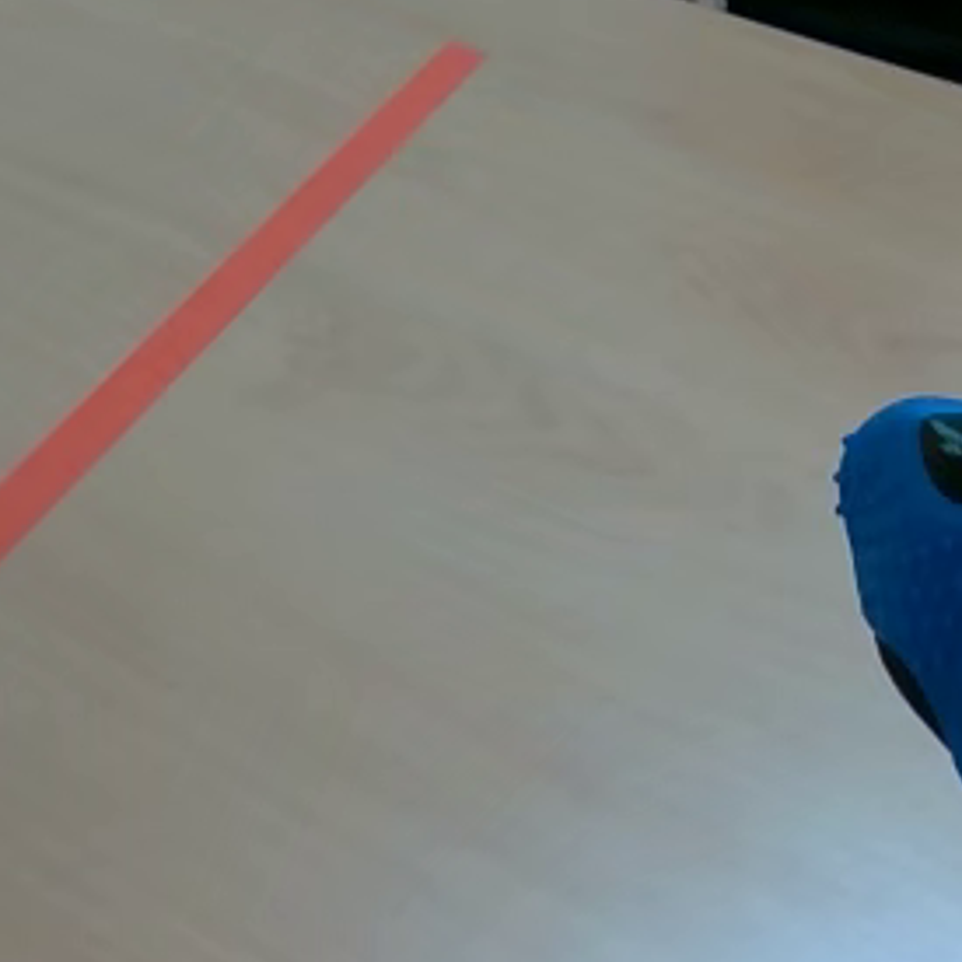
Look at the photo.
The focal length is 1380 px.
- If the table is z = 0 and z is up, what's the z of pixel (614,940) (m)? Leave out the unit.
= 0.000
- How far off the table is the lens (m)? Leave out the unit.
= 0.329
